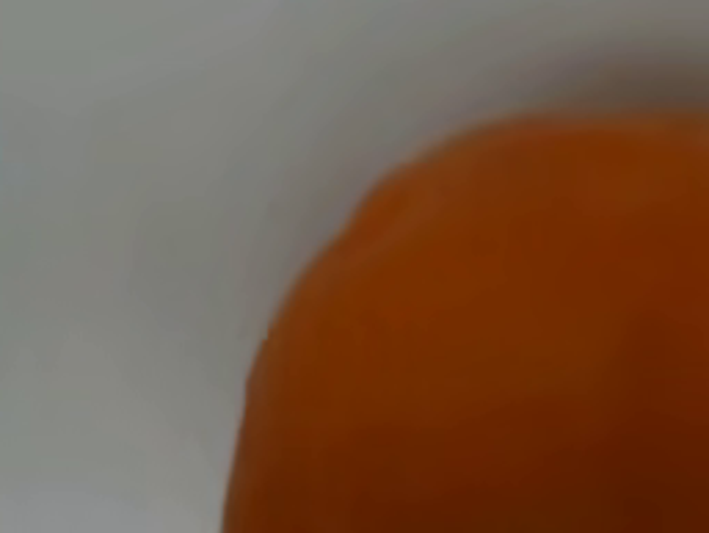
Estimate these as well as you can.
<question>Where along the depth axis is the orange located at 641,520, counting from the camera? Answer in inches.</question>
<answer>about 5.1 inches</answer>
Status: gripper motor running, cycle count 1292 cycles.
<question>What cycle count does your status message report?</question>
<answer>The status message reports 1292 cycles.</answer>
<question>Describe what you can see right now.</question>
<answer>A rounded, dark orange object fills the lower right of the view, in front of a plain grey background.</answer>
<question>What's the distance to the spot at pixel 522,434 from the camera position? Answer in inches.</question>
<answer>about 5.3 inches</answer>
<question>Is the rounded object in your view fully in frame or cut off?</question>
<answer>Cut off by the frame</answer>
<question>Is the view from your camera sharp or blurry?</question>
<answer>The view is blurry, with little fine detail visible.</answer>
